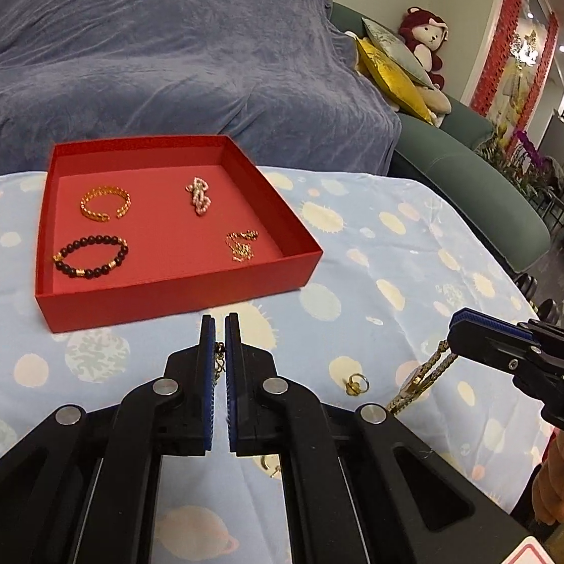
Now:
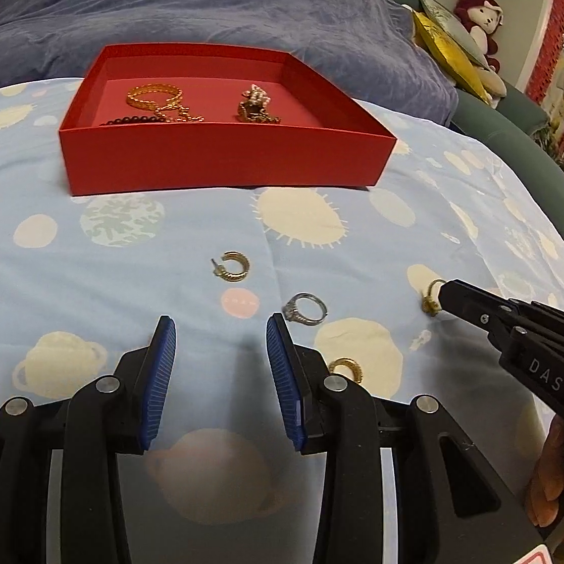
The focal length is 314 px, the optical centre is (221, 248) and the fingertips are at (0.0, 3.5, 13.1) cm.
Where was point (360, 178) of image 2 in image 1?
[291, 284]
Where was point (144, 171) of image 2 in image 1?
[108, 315]
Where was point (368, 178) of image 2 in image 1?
[298, 282]
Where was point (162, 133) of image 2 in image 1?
[118, 292]
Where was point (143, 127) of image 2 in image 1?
[102, 290]
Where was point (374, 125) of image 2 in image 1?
[303, 235]
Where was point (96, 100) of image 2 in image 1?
[52, 214]
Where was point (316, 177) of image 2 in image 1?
[252, 293]
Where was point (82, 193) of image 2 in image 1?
[59, 330]
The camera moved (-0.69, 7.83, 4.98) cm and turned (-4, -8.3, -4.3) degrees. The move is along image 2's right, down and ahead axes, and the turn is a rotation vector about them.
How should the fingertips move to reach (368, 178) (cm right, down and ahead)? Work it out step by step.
Match in image 1: (298, 282)
Lens distortion: too large to triangulate
Estimated depth ≈ 23.5 cm
Right of the camera ≈ 12.1 cm
Down from the camera ≈ -5.8 cm
From the fingertips = (right, down, depth) - fingertips = (12.1, -5.8, 23.5) - (0.0, 3.5, 13.1) = (12.1, -9.3, 10.4) cm
Between the fingers? no
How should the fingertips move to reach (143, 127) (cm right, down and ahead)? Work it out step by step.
Match in image 1: (102, 290)
Lens distortion: too large to triangulate
Estimated depth ≈ 16.6 cm
Right of the camera ≈ -4.5 cm
Down from the camera ≈ -6.9 cm
From the fingertips = (right, down, depth) - fingertips = (-4.5, -6.9, 16.6) - (0.0, 3.5, 13.1) = (-4.5, -10.4, 3.5) cm
Between the fingers? no
